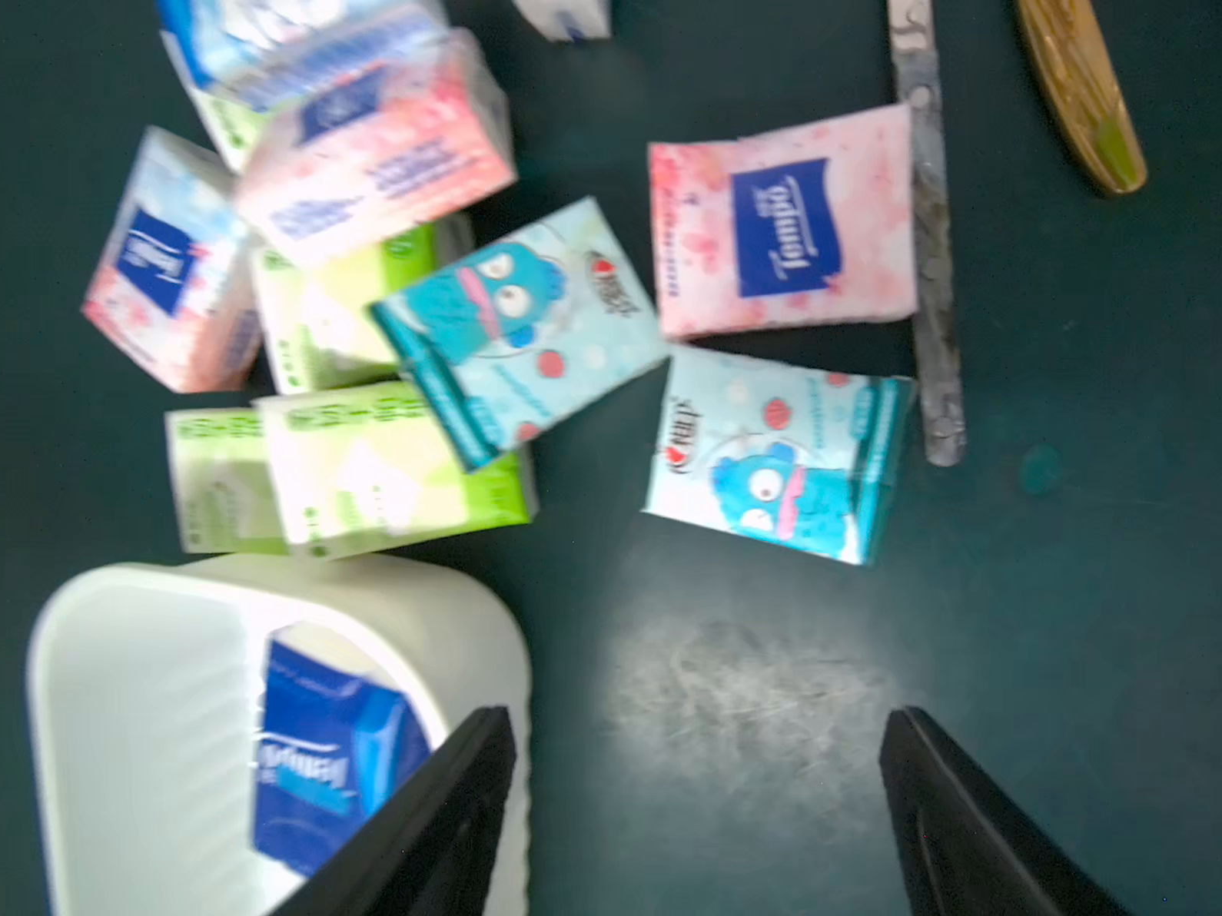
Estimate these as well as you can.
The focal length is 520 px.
A grasp on the teal pack at x=778, y=456 requires a jaw opening of about 69 mm.
